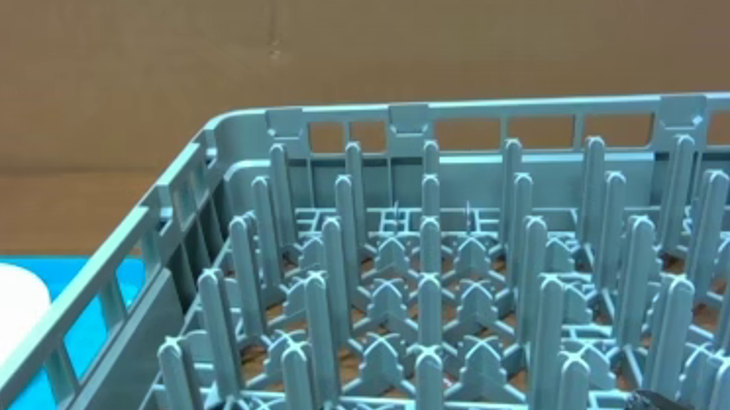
From where the picture was taken, the surface at (407,71) is about 588 mm away.
The surface at (338,44) is at a depth of 581 mm.
From the viewpoint of this photo, the surface at (575,193) is 486 mm away.
The image puts the surface at (464,18) at a depth of 560 mm.
For the surface at (424,120) versus the surface at (4,307), closer to the camera is the surface at (4,307).
